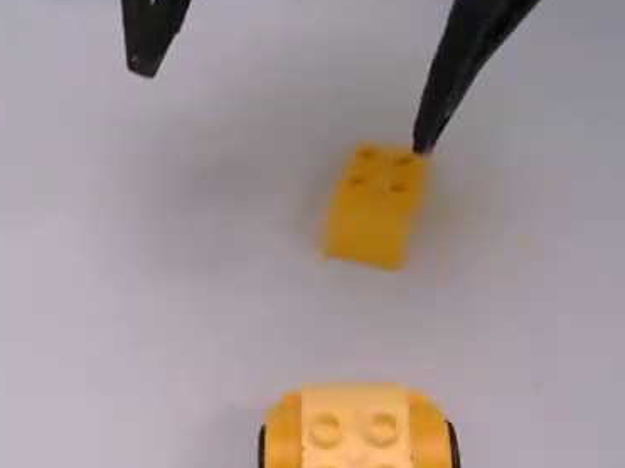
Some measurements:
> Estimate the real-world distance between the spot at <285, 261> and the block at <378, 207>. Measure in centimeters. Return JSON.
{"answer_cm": 4.6}
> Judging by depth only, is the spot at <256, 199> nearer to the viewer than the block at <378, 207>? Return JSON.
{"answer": false}
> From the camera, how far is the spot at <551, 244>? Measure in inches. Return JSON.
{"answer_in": 11.0}
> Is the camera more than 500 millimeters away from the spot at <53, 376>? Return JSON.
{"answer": false}
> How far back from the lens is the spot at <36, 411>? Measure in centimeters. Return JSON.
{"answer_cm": 24.1}
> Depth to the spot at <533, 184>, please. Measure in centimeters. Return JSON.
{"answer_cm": 30.2}
